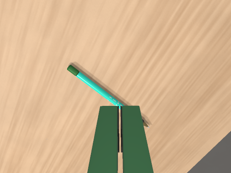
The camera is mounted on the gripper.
Can you measure the pen at column 96, row 88 to the surface at column 229, row 157? Give it in centimeters.

About 21.3 centimeters

Tell me the distance from the camera to the pen at column 96, row 88. Give it in centimeters.

About 27.3 centimeters

Which is closer to the camera if you compare the surface at column 229, row 157 and the surface at column 28, row 77?

The surface at column 28, row 77

